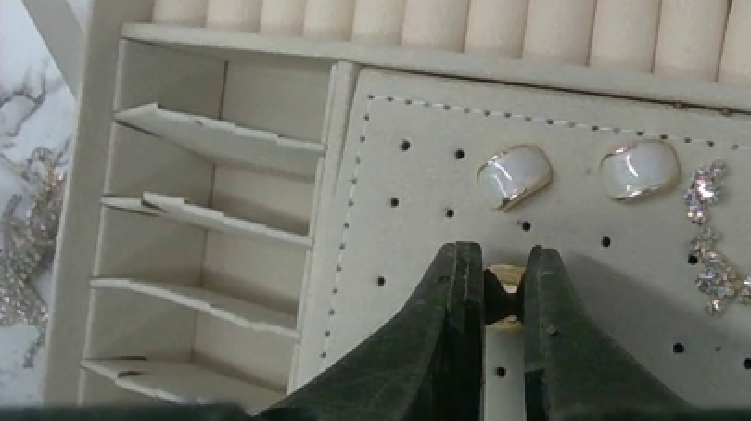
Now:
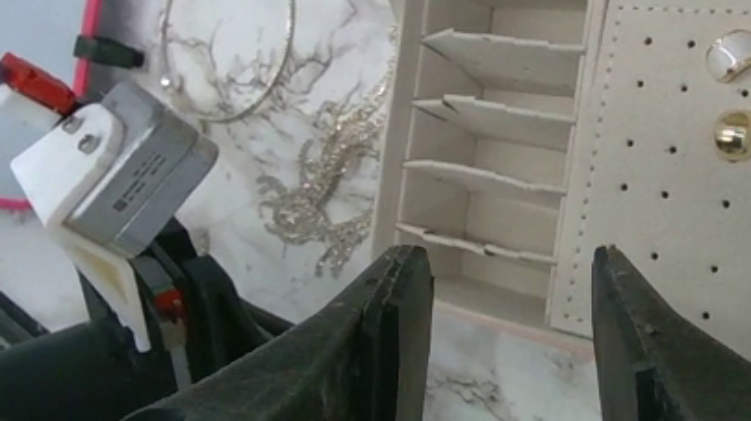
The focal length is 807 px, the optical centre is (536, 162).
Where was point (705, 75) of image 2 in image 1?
[477, 197]
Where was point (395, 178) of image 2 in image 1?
[79, 303]
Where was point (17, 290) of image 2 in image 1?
out of view
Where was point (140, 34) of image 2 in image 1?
out of view
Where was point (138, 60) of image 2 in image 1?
out of view
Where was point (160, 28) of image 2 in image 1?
out of view
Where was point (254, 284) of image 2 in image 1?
out of view
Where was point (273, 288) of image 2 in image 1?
out of view
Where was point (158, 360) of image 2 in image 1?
out of view
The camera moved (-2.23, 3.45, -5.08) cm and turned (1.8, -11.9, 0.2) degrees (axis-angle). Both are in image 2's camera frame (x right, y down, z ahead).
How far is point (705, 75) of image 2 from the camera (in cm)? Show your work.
Same point in image 1: (477, 197)
Lens distortion: small
Corrected for the turn = (477, 197) rotated by (-1.8, 11.9, -0.2) degrees = (646, 223)
Parallax in y = 223 - 75 = 148 px
Pixels from centre = 223 - 162 = 61 px
Depth = (focal length * move down - pixels from centre * move ahead) / parallax = (807 * 3.45 - 61 * (-5.08)) / 148 = (2784.15 - (-309.88)) / 148 = 3094.03 / 148 = 20.9 cm
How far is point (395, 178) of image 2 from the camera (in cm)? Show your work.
Same point in image 1: (79, 303)
Lens distortion: small
Corrected for the turn = (79, 303) rotated by (-1.8, 11.9, -0.2) degrees = (278, 317)
Parallax in y = 317 - 178 = 139 px
Pixels from centre = 317 - 162 = 155 px
Depth = (focal length * move down - pixels from centre * move ahead) / parallax = (807 * 3.45 - 155 * (-5.08)) / 139 = (2784.15 - (-787.4)) / 139 = 3571.55 / 139 = 25.7 cm
